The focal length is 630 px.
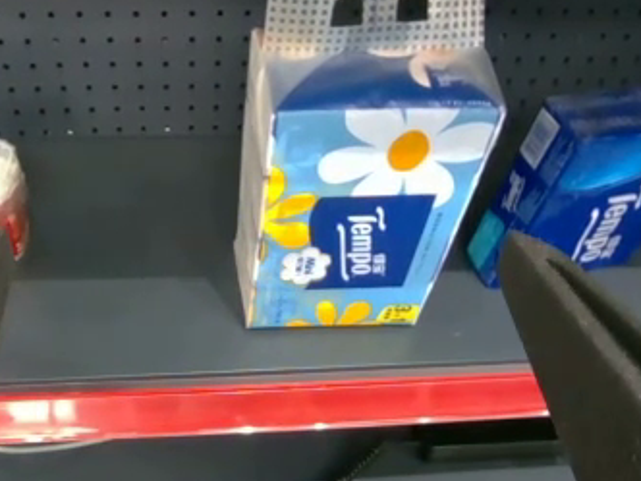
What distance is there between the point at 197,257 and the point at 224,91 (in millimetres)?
185

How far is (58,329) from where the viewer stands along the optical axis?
466mm

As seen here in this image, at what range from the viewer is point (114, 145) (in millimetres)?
629

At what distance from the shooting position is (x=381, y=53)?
1.304 ft

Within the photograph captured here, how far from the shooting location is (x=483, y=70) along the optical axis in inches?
15.86

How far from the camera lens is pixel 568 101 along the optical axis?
49.4cm

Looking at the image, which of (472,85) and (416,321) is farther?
(416,321)

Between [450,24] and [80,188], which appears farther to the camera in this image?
[80,188]

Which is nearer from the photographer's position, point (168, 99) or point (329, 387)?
point (329, 387)

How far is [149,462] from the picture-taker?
81.0 cm

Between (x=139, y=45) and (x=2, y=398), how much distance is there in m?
0.340

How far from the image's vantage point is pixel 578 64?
0.694 meters

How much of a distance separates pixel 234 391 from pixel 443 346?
170 millimetres

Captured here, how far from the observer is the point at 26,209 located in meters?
0.505

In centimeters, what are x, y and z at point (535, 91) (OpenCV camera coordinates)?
(21.6, -15.2, 70.6)

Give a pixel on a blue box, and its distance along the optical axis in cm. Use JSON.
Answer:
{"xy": [603, 186], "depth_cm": 51.4}

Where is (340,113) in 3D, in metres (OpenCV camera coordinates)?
(0.010, -0.071, 0.365)

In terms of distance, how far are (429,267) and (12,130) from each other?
0.430 meters

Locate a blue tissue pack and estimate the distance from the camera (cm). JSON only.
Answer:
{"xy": [373, 196], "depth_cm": 41.3}
